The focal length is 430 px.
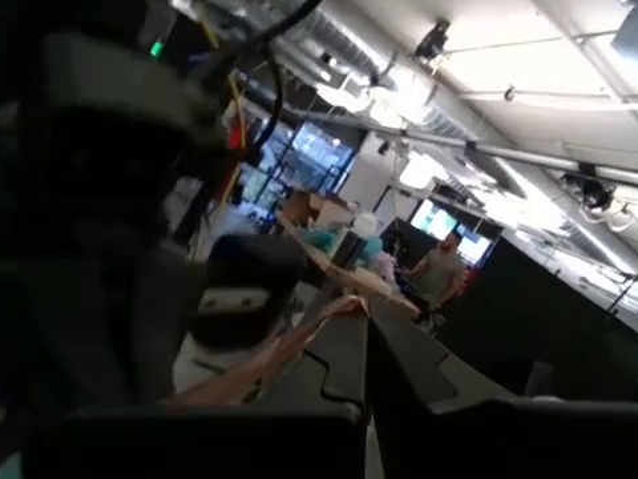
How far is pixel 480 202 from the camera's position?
16.723ft

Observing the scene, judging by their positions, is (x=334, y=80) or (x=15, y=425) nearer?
(x=15, y=425)

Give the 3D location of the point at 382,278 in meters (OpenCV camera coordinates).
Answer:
(0.419, 0.261, 2.878)

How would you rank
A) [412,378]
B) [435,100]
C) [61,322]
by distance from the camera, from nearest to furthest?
1. [412,378]
2. [61,322]
3. [435,100]

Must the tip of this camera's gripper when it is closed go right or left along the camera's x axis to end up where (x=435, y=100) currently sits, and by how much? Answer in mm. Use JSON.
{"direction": "right", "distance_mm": 1228}

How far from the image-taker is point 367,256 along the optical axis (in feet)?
9.37

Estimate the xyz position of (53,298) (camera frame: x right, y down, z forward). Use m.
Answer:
(-0.077, 0.017, 0.125)

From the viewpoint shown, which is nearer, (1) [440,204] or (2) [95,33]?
(2) [95,33]

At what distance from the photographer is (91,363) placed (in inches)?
4.84

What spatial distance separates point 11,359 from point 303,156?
490.2 cm

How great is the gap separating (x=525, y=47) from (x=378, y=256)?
216.3cm

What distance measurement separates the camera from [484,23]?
3483 millimetres

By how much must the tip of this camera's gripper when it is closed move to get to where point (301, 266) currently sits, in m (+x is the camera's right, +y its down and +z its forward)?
(-0.019, -0.006, 0.099)

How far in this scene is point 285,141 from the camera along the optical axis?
16.147 ft

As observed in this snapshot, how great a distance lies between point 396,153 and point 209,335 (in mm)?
5113

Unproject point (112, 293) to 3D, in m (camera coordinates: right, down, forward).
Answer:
(-0.069, 0.018, 0.143)

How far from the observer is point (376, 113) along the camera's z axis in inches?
201.58

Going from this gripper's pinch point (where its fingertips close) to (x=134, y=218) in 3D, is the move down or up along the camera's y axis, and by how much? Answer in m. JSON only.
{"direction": "up", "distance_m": 0.027}

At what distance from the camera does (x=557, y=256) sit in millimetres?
5015

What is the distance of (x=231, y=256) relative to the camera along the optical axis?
19.0 cm

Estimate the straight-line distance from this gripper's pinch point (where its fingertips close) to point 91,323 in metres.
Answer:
0.08

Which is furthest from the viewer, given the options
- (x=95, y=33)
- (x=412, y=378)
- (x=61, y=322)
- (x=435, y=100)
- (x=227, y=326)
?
(x=435, y=100)

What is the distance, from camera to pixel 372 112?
5113 mm

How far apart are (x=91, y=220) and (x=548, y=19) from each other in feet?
11.70

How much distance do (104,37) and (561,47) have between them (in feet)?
12.63

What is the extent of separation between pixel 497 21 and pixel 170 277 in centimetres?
394.0

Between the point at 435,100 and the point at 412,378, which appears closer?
the point at 412,378
